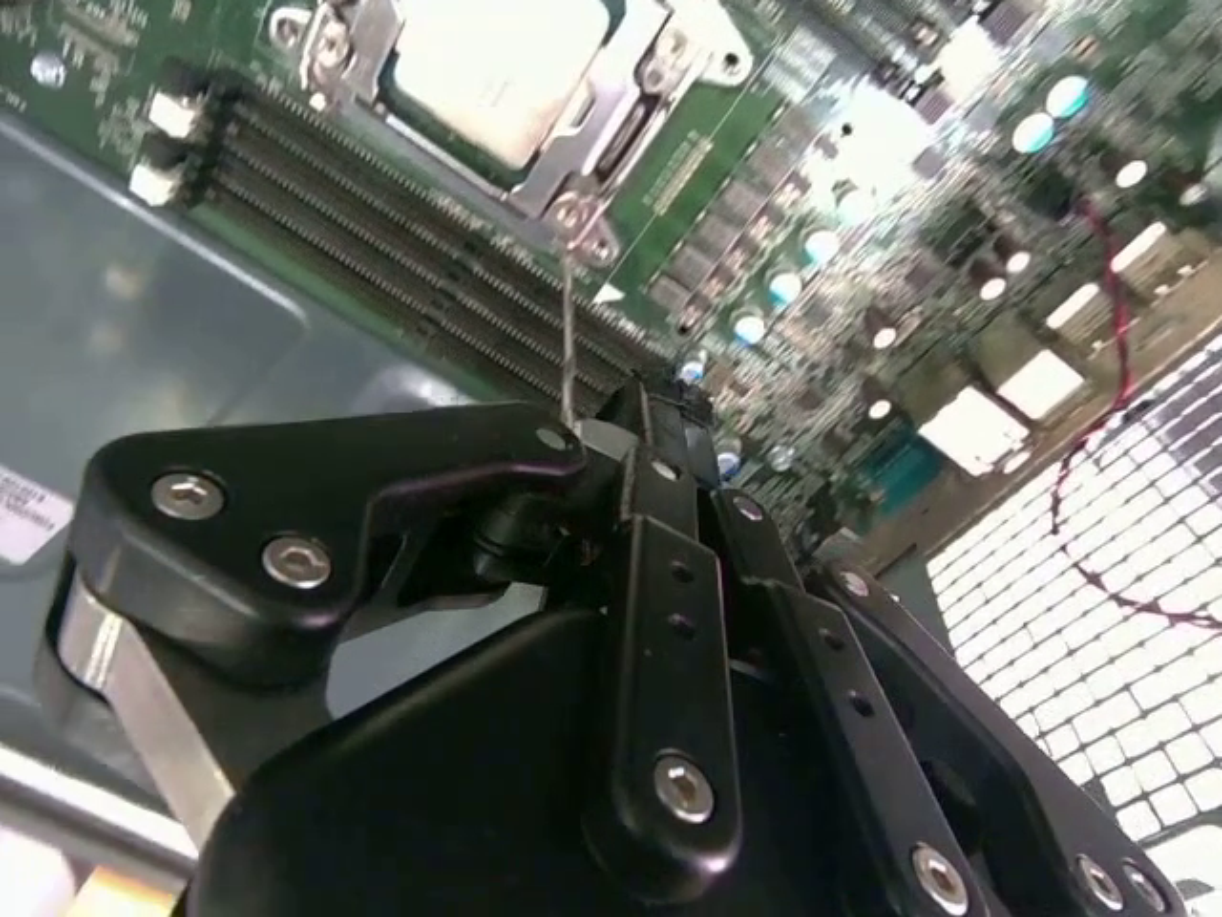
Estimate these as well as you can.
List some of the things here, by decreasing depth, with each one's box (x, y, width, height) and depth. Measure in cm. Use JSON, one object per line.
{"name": "black memory slot", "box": [208, 166, 397, 245], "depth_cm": 22.5}
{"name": "black memory slot", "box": [229, 90, 432, 284], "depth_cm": 21.6}
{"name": "black memory slot", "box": [218, 128, 406, 264], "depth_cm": 20.1}
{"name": "green circuit board", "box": [0, 0, 1222, 529], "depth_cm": 19.5}
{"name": "white metal mesh", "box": [930, 338, 292, 506], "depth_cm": 13.7}

